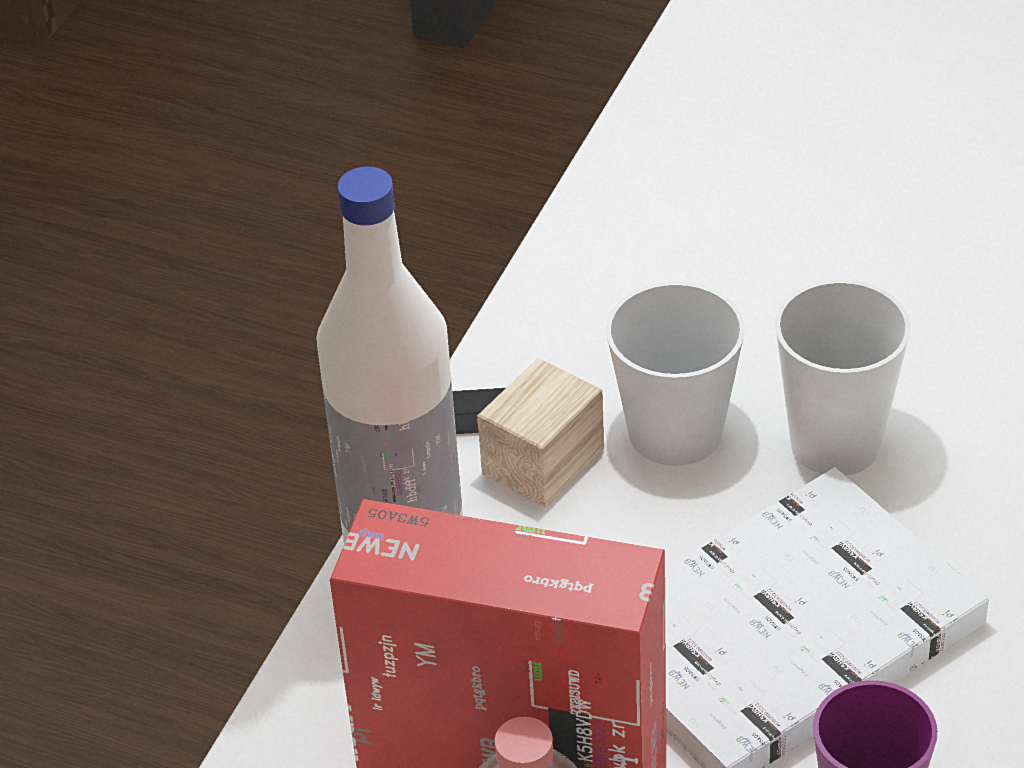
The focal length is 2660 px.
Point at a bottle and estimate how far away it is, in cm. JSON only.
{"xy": [385, 368], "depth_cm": 151.4}
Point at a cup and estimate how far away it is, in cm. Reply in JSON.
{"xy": [675, 345], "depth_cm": 172.7}
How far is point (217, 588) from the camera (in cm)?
274.9
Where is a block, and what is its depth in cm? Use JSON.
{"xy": [541, 432], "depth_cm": 166.2}
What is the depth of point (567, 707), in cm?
142.0
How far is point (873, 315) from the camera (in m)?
1.680
